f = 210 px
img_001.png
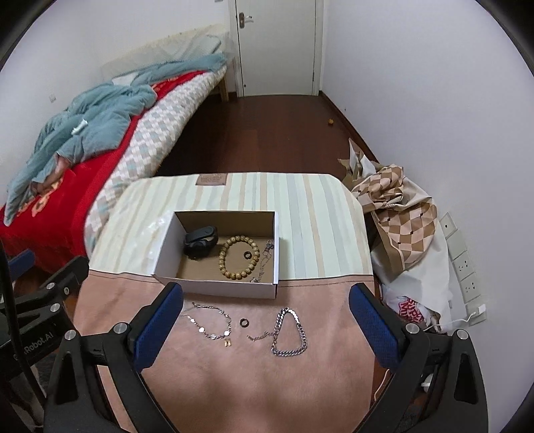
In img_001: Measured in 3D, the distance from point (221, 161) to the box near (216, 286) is 112.1 cm.
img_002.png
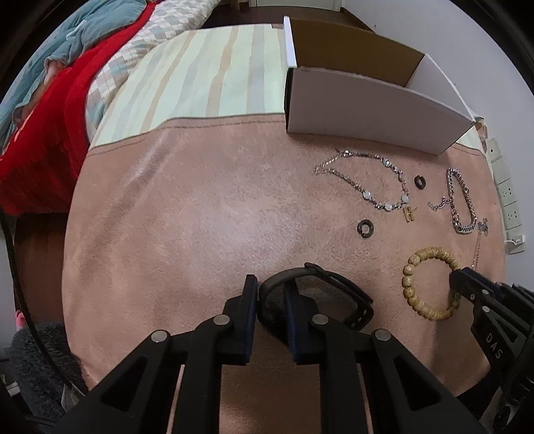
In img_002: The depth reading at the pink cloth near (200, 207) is 15.0 cm.
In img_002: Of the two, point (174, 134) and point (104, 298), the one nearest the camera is point (104, 298).
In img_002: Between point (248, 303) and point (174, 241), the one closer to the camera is point (248, 303).
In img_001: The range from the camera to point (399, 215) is 67.3 cm.
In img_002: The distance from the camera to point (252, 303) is 9.2 cm.
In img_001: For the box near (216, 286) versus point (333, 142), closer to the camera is the box near (216, 286).
